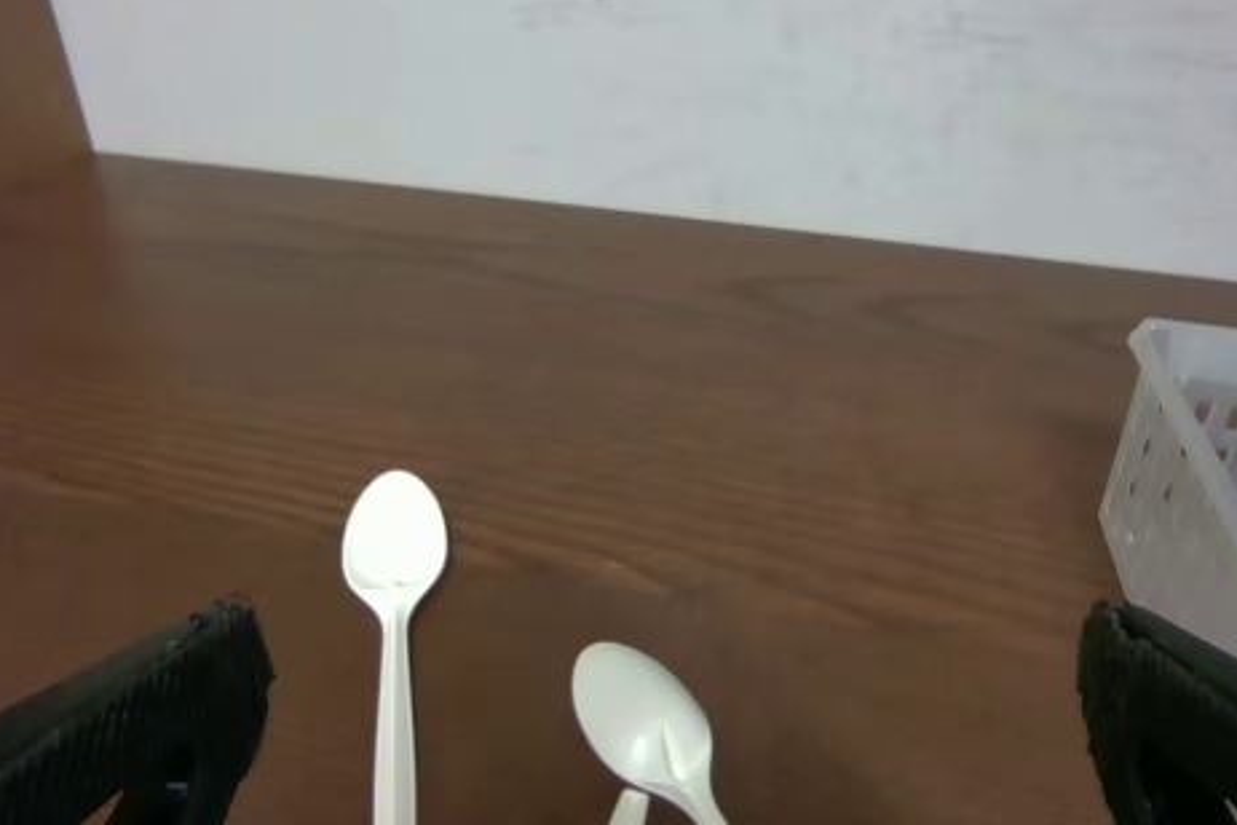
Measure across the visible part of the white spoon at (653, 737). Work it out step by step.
Actual size ≈ 3.3 cm
Edges: (618, 772), (692, 699)
Apparent size = √((692 - 618)² + (772 - 699)²) = 104 px
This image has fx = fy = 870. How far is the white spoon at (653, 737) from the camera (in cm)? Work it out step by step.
Distance = focal length · actual size / apparent size = 870 · 3.3 / 104 = 27.6 cm
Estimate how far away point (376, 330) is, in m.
0.468
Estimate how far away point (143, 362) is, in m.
0.428
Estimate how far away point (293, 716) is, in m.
0.269
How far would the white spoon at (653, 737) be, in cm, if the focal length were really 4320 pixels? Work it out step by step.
Distance = focal length · actual size / apparent size = 4320 · 3.3 / 104 = 137.1 cm
